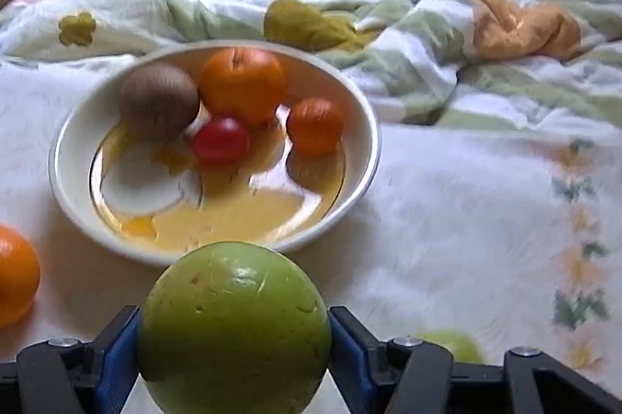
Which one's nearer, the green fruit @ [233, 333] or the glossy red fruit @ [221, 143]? The green fruit.
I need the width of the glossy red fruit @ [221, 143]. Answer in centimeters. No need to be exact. 4cm.
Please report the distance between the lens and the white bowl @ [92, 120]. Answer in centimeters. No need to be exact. 35cm.
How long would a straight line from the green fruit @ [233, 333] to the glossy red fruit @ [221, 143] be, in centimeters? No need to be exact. 22cm.
